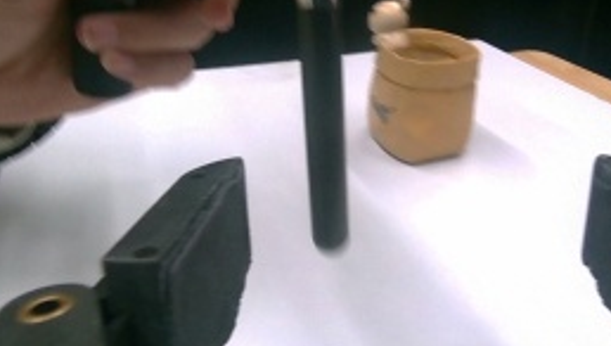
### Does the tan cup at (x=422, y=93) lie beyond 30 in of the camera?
no

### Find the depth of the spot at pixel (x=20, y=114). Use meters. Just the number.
0.251

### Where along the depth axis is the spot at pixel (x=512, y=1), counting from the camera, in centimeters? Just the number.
129.6

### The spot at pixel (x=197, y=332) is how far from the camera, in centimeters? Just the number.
7.9

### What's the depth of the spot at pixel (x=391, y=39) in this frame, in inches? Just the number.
14.0

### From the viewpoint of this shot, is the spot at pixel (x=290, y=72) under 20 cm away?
no

